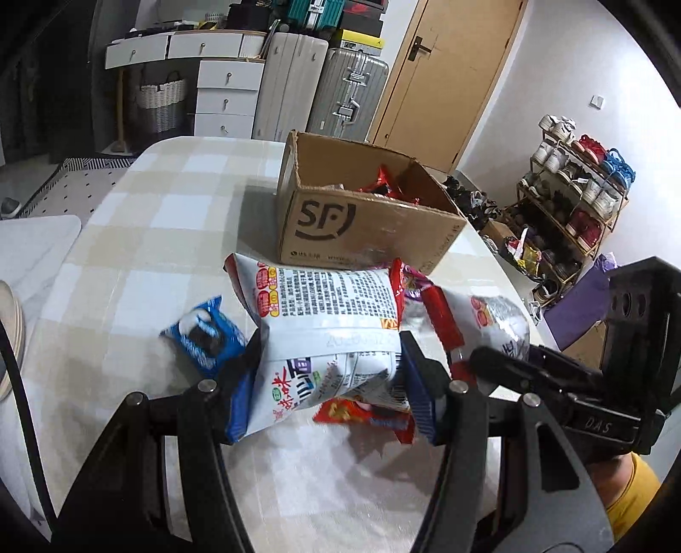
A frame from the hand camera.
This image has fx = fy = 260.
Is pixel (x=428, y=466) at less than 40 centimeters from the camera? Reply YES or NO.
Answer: YES
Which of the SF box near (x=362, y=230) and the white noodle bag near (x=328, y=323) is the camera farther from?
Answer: The SF box is further away.
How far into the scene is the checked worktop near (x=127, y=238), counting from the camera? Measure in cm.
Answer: Maybe 28.5 centimeters.
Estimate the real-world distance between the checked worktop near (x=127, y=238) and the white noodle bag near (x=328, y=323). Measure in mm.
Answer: Estimated: 349 millimeters.
